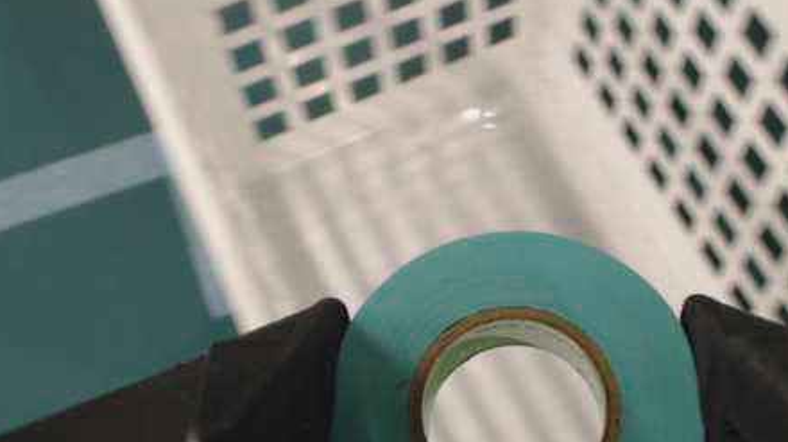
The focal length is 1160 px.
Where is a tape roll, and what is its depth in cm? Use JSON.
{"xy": [545, 292], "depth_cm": 15.1}
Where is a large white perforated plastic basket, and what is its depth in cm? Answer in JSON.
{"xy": [398, 51], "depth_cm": 35.0}
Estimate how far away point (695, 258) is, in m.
0.340
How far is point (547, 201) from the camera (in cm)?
36.4
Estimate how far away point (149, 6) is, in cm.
27.9
